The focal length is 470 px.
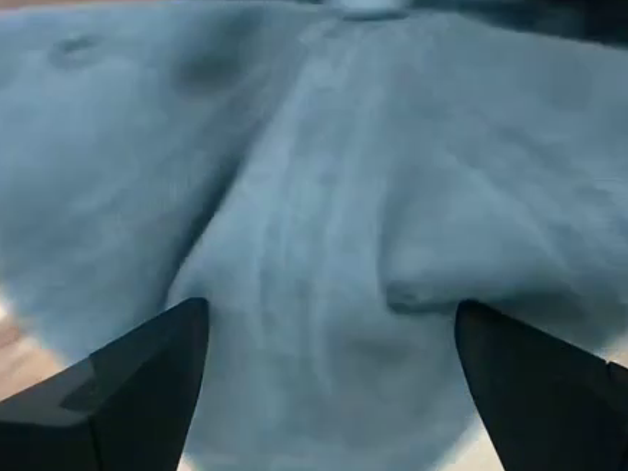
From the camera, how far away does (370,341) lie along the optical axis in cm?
12.4

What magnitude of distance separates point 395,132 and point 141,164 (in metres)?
0.07

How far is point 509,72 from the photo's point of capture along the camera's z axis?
0.348 feet

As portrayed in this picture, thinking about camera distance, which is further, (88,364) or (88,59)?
(88,59)

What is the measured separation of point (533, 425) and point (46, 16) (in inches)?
5.20

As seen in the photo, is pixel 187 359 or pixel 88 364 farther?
pixel 187 359

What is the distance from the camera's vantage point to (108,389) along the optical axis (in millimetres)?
62

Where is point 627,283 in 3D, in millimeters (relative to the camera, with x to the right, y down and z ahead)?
(71, 11, 108)

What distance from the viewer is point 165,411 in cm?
7.9

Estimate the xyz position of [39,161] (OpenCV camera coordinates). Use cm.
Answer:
(-7.2, -1.9, 11.9)

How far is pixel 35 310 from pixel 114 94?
7.2 cm

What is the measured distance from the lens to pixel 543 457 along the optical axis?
77 millimetres

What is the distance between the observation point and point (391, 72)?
110 mm

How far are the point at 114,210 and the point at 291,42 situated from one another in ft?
0.21

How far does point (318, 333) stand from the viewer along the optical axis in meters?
0.13

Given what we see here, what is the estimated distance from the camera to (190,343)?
0.297 feet

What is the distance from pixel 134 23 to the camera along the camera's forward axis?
105mm

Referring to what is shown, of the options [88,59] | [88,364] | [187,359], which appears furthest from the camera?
[88,59]

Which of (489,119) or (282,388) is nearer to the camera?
(489,119)

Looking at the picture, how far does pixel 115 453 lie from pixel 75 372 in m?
0.01

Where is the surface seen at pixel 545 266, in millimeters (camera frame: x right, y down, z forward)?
(53, 7, 108)

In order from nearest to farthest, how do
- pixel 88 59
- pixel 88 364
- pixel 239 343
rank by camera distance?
pixel 88 364 → pixel 88 59 → pixel 239 343

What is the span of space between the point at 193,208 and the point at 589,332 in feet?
0.34
